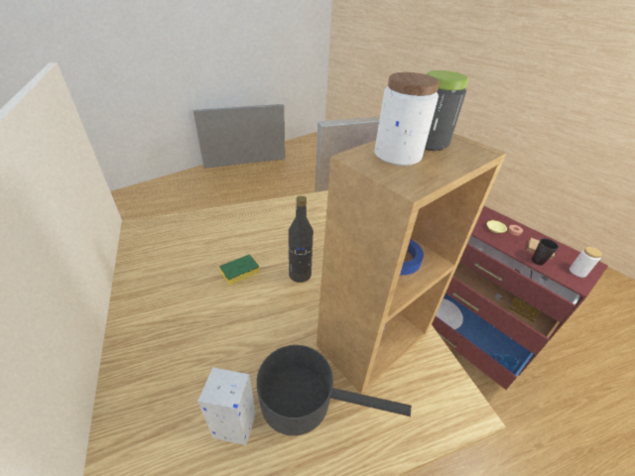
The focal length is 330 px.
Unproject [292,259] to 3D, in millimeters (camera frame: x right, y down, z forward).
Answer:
(-79, 66, 1027)

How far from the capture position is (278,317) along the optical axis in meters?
0.971

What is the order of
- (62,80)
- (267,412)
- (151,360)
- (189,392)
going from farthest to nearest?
(62,80), (151,360), (189,392), (267,412)

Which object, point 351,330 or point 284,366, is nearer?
point 351,330

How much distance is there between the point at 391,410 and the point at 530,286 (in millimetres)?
1156

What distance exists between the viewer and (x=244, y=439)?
2.268 feet

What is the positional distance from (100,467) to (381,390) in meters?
0.622

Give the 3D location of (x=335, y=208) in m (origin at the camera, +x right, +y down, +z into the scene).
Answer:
(0.033, -0.053, 0.596)

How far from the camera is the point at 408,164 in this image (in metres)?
0.529

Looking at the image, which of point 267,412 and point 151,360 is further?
point 151,360

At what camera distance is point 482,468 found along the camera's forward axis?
1.472 m

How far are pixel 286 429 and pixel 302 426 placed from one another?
0.123ft

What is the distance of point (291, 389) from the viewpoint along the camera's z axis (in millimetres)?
806

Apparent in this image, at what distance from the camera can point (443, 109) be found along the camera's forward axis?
536 mm

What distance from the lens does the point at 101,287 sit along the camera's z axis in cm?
94.9

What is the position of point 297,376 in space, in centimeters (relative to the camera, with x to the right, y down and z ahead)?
(-5.1, 34.8, 83.2)

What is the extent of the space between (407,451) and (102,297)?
2.905ft

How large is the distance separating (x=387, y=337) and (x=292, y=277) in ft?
1.158

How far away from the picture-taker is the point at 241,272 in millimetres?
1065

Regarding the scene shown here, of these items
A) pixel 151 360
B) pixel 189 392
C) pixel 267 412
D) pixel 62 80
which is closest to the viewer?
pixel 267 412

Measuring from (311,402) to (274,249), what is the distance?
561 mm

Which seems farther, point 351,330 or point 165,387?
point 165,387

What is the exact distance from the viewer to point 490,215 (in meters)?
1.842
